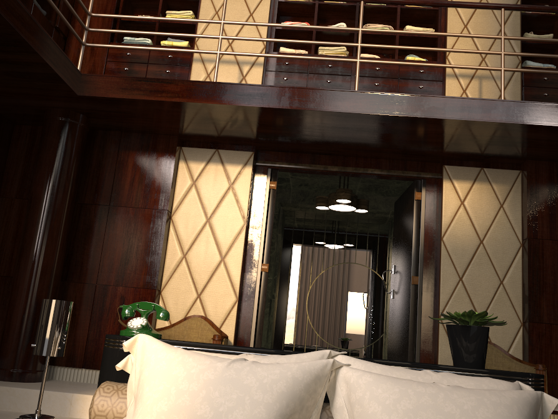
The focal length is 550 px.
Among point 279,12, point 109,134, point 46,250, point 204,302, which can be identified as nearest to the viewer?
point 46,250

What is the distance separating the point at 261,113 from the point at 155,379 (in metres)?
2.79

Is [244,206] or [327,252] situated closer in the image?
[244,206]

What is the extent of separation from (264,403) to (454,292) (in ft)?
10.5

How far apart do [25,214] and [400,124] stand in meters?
2.72

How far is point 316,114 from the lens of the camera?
3755mm

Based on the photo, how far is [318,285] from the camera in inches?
239

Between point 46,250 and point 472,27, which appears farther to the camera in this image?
point 472,27

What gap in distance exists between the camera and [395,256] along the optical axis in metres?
4.93

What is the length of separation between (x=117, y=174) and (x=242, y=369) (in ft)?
11.1

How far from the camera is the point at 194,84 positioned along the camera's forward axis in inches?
149

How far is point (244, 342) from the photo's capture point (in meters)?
4.22

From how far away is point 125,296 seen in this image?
163 inches

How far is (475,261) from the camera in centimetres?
412

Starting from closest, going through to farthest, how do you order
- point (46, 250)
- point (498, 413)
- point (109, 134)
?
point (498, 413)
point (46, 250)
point (109, 134)

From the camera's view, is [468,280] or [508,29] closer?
[468,280]

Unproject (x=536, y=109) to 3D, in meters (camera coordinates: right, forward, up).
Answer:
(1.68, 3.60, 0.66)

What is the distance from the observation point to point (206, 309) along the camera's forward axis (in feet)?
13.7

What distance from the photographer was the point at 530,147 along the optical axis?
13.0 feet

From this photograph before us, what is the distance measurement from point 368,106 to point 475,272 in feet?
4.95

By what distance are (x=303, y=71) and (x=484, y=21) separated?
1557 mm

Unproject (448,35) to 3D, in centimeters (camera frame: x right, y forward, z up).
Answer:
(117, 381, 120)

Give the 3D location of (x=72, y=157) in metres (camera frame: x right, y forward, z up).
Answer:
(-1.51, 4.08, 0.38)
